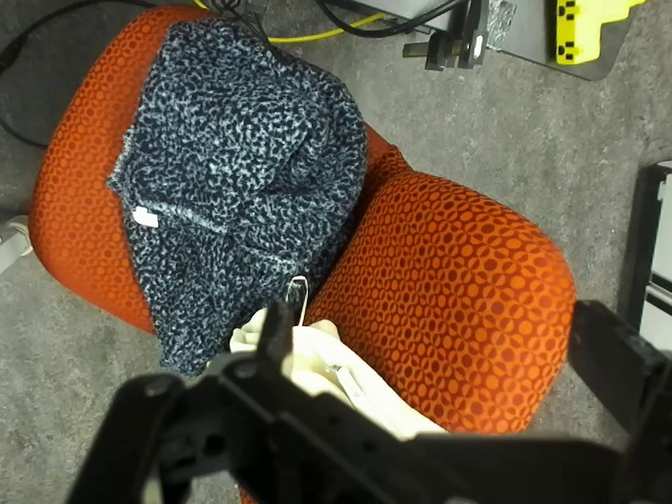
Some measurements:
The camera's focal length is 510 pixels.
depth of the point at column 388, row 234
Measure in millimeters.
643 millimeters.
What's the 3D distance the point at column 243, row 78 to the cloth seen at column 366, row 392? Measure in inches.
Around 17.1 inches, point to point.
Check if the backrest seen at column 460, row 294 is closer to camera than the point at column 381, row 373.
Yes.
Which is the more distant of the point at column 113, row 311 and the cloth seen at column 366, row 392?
Looks like the point at column 113, row 311.
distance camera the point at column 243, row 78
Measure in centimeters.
It's 68.3 centimeters away.
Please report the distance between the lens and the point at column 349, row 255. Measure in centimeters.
About 73.5 centimeters.
